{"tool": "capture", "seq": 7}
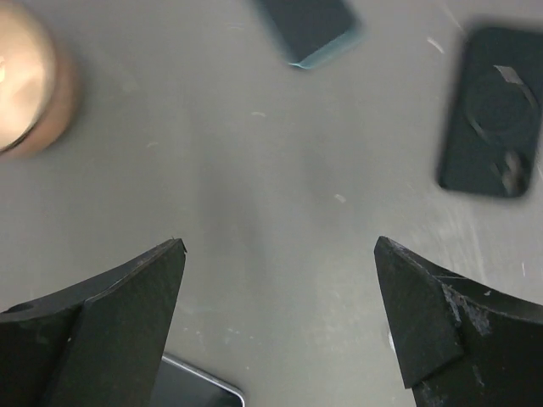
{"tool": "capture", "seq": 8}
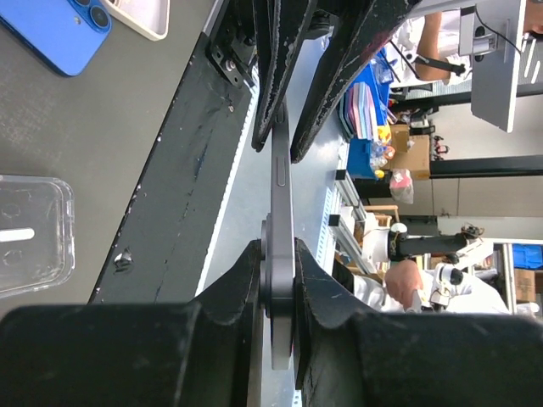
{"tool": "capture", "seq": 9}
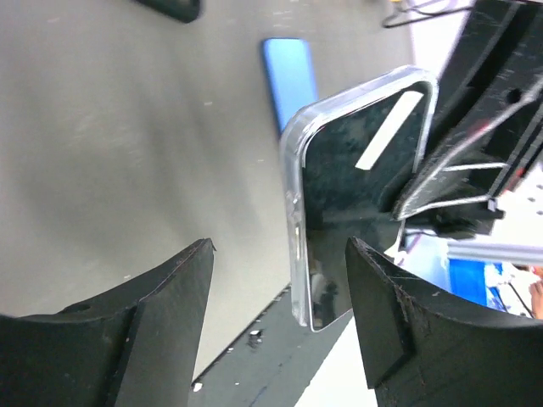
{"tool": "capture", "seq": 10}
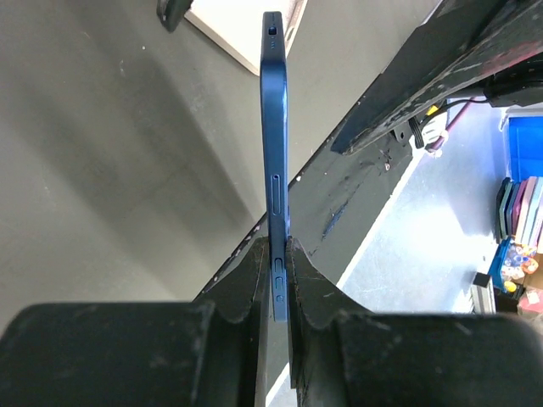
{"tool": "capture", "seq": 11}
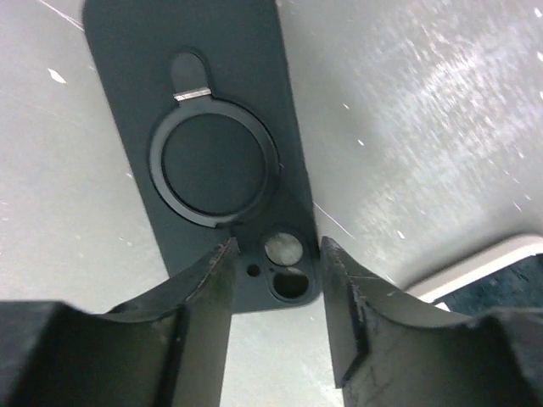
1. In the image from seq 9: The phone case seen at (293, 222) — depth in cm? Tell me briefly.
I'd say 13.5 cm.
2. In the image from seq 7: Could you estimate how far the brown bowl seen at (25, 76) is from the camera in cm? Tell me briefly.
27.3 cm or so.
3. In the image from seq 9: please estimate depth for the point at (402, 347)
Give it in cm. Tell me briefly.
It's about 8.0 cm away.
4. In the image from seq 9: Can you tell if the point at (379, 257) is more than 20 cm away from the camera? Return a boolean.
false
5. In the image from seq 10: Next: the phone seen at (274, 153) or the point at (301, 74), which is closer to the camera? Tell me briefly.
The phone seen at (274, 153), it seems.
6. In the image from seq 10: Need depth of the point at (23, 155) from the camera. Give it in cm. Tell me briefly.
It's 14.1 cm away.
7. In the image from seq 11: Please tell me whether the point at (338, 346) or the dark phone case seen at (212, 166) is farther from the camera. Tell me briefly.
The dark phone case seen at (212, 166) is farther.
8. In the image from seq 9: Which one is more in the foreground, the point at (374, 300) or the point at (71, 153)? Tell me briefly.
It's the point at (374, 300).
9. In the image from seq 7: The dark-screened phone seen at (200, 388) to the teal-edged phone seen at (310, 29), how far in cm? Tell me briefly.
About 34.3 cm apart.
